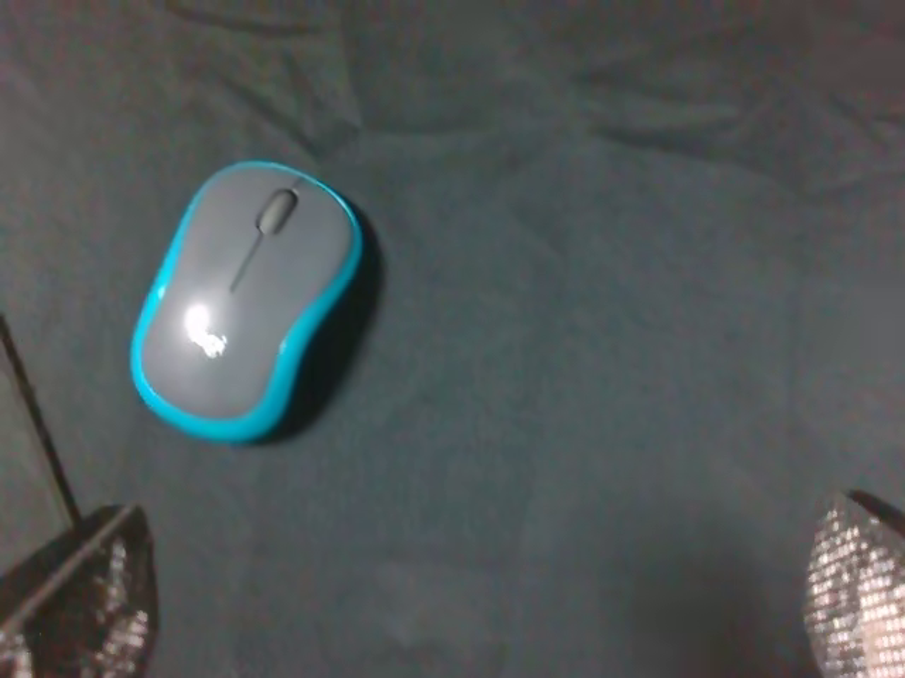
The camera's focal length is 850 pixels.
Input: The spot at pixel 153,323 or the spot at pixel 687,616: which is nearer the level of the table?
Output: spot at pixel 687,616
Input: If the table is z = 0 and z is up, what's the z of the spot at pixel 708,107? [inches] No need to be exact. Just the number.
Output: 0
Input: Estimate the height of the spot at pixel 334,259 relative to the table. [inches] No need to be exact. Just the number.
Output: 1
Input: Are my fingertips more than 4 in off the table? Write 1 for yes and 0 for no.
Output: 1
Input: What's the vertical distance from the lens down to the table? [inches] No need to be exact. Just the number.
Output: 13
